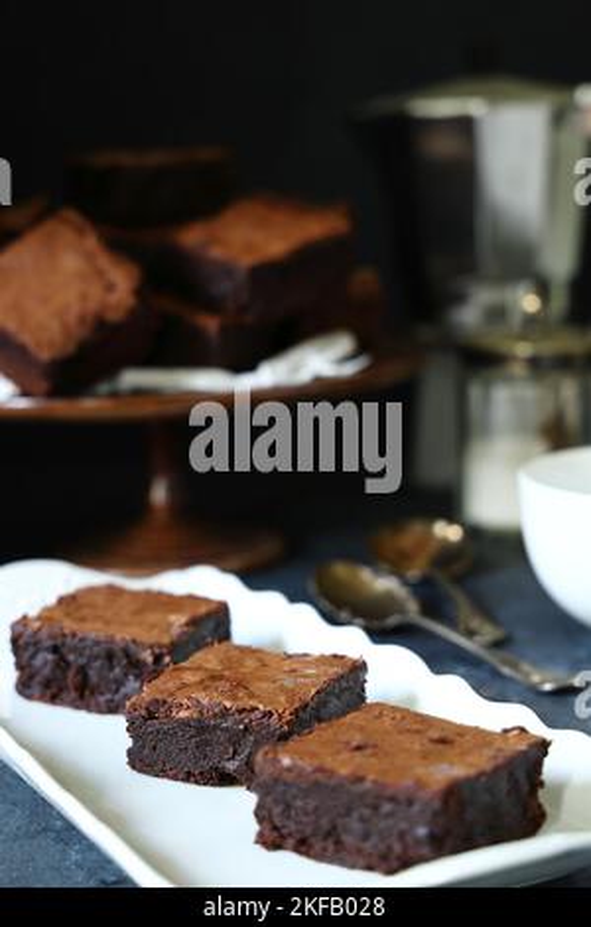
Can u tell how long the cake stand pedestal base is
Use meters. Answer in JSON.
=> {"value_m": 0.11}
Work out whether the spoon handle at 499,657 or the cake stand pedestal base is the more distant one. Answer in JSON.
=> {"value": "cake stand pedestal base"}
